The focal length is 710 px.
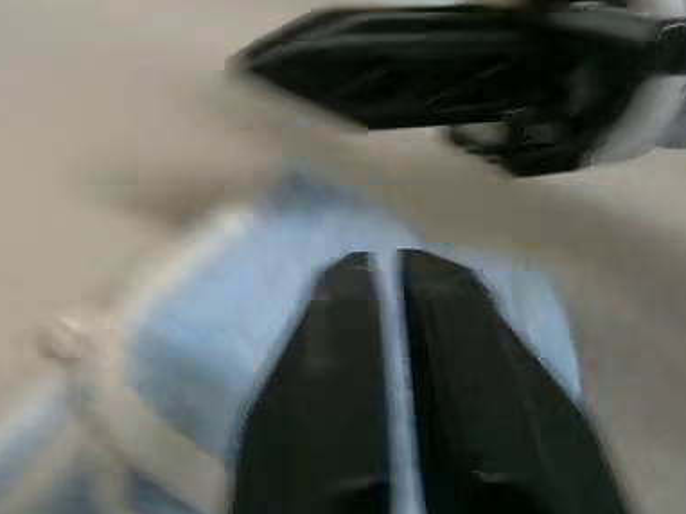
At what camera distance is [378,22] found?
180 millimetres

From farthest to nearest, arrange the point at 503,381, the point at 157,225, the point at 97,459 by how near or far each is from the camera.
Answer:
1. the point at 157,225
2. the point at 97,459
3. the point at 503,381

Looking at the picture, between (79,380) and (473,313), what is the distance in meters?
0.131

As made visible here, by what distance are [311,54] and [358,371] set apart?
0.122 metres

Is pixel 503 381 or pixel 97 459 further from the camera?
pixel 97 459

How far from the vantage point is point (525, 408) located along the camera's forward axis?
0.067m

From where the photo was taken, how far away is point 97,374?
179 millimetres

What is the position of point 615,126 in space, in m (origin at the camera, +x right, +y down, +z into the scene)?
(0.081, -0.039, 0.212)

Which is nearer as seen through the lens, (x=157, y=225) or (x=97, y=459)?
(x=97, y=459)

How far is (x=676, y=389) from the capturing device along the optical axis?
0.887ft

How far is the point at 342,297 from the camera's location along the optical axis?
8.0 centimetres

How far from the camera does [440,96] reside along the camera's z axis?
0.635 ft

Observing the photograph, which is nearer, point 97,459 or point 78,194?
point 97,459

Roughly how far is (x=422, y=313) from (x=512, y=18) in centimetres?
13.9

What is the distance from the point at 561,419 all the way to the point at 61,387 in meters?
0.141

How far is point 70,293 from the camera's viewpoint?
0.198m

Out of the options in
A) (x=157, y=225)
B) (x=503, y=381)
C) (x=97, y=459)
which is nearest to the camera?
(x=503, y=381)

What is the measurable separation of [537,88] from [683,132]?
0.064 m

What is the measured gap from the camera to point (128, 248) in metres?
0.222

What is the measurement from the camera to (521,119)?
21.0cm

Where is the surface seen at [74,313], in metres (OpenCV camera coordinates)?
(-0.074, 0.016, 0.193)

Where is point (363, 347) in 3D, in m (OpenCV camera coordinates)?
(0.002, 0.009, 0.072)

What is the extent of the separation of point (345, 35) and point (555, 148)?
7.9cm
